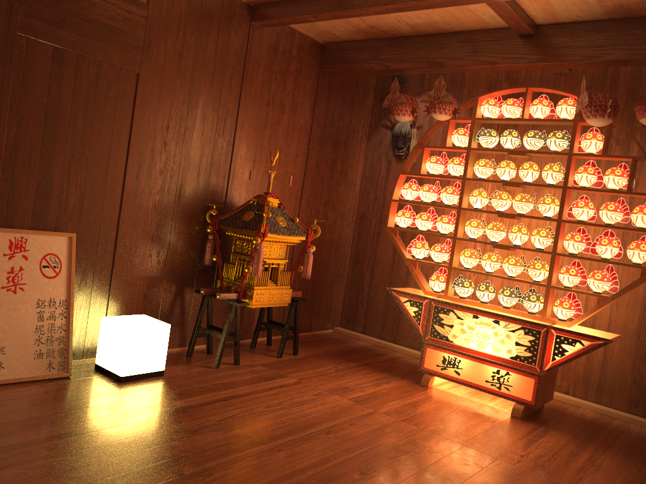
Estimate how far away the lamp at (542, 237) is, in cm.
378.6
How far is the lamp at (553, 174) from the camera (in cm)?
376.4
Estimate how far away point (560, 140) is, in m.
3.692
